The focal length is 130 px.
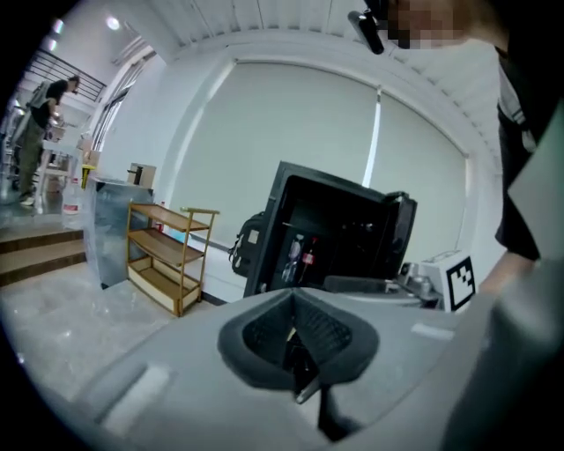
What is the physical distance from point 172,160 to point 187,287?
1109 millimetres

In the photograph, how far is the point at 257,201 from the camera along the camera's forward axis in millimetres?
1038

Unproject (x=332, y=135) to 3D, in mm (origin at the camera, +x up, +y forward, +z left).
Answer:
(756, 962, -390)

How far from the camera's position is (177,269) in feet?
2.991

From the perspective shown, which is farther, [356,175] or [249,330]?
[356,175]

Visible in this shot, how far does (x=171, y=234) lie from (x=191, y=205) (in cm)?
36.2

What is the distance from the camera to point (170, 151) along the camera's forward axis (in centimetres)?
85.3

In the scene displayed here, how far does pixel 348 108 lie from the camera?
3.037ft

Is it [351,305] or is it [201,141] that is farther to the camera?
[201,141]

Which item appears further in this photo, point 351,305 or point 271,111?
point 271,111

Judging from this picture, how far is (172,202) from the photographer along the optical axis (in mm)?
1060

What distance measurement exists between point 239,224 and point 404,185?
1521 mm

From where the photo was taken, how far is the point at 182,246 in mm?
858

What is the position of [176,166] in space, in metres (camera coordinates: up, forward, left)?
(0.544, 0.980, 1.029)

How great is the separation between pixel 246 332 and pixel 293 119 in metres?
1.324

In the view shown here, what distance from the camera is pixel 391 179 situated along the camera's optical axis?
964 mm

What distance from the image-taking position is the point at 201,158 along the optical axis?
1.019m
